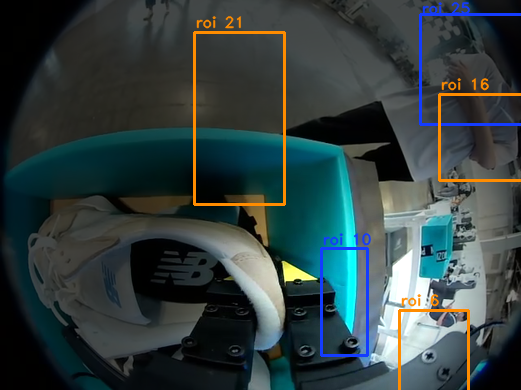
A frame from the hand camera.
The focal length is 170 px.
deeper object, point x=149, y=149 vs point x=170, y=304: Point x=170, y=304.
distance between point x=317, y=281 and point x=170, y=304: 4 inches.
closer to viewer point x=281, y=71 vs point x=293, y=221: Point x=293, y=221.
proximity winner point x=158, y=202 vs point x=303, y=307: Point x=303, y=307.
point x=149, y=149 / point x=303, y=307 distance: 4 inches.
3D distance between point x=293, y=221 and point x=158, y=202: 6 inches.
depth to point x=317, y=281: 3 inches.
